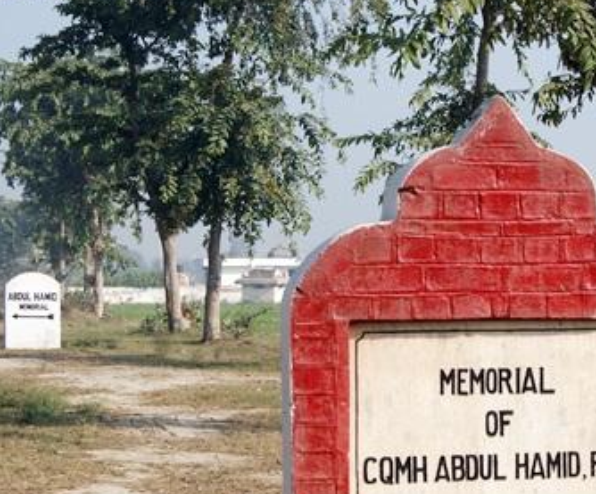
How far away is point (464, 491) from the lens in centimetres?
470

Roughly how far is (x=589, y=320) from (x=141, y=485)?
7.96 meters

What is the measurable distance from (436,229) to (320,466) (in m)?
0.88

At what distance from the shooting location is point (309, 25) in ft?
99.6

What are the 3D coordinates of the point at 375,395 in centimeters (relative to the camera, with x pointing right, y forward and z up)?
(26, 467, -49)

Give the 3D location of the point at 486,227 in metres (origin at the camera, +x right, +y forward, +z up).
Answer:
(0.63, 4.72, 0.07)

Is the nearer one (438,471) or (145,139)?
(438,471)

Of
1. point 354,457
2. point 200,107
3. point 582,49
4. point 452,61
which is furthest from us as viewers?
point 200,107

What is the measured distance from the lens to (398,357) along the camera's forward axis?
15.4ft

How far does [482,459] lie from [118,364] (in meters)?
23.5

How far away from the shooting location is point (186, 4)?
3030 cm

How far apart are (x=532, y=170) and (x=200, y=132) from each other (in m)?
24.0

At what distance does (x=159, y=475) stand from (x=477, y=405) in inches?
329

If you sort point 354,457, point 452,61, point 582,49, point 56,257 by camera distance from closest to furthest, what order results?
point 354,457 → point 582,49 → point 452,61 → point 56,257

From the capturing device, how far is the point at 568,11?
30.2ft

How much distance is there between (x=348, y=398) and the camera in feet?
15.1

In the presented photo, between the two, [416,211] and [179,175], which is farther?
[179,175]

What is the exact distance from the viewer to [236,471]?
1294 centimetres

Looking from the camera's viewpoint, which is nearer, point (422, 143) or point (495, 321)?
point (495, 321)

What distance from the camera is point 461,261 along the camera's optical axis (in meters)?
4.69

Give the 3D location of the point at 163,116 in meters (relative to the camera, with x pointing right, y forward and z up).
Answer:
(-2.78, 29.57, 2.69)

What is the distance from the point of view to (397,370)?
15.4ft

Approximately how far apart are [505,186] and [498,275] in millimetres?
307
